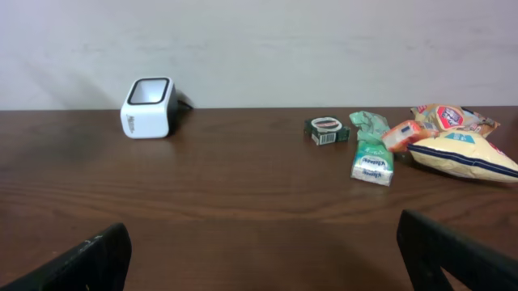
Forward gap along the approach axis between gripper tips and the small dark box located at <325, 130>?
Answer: 35.5 centimetres or so.
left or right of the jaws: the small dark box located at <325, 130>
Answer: My answer: right.
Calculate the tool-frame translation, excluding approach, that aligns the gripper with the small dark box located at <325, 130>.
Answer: Go 11.8 centimetres right and 9.6 centimetres down.
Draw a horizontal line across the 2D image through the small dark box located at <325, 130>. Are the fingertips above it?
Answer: No.
